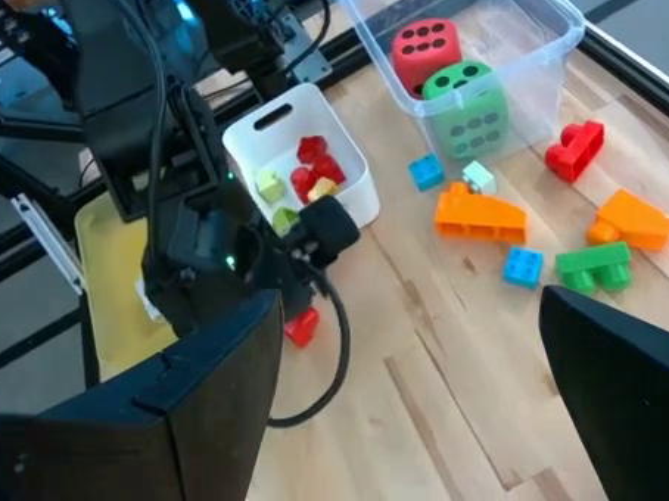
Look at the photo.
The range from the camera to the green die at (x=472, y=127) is 49.7 centimetres.
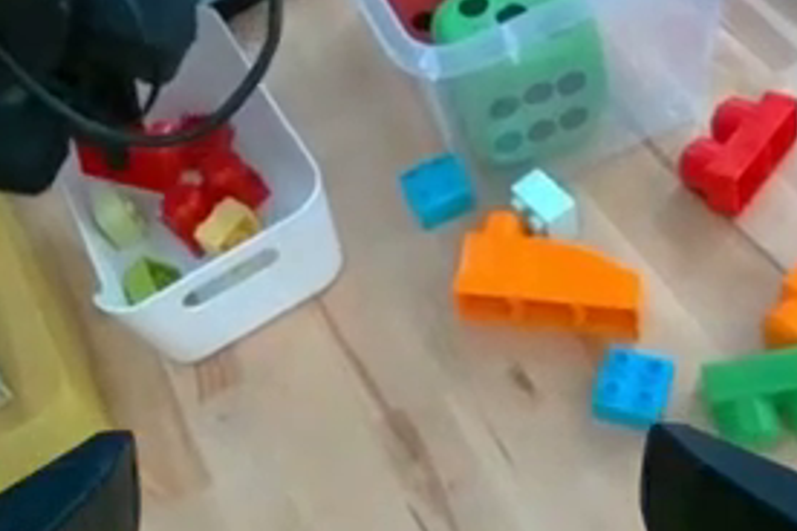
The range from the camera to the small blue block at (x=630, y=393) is 45.3 centimetres.
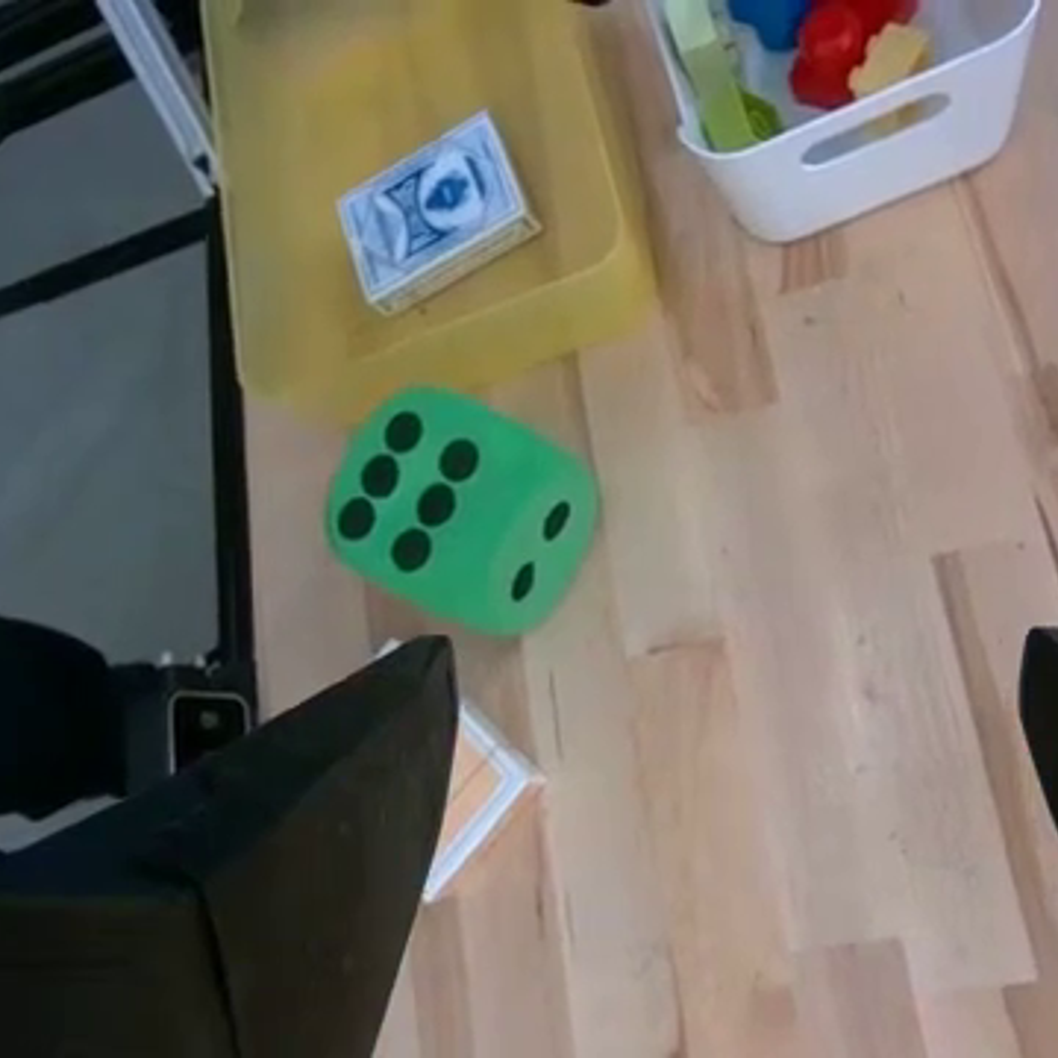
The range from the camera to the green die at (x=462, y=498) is 35.5 centimetres.
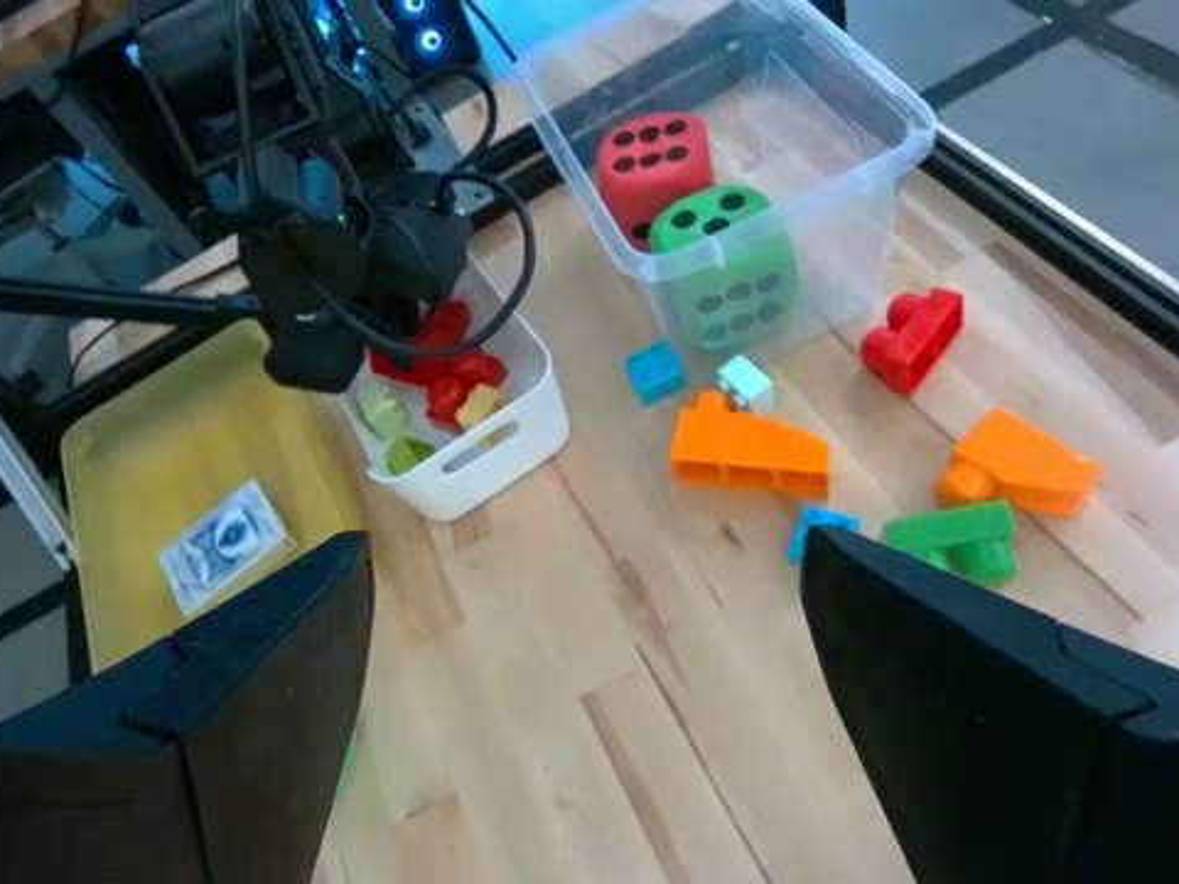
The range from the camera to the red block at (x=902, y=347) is 48.9 centimetres.
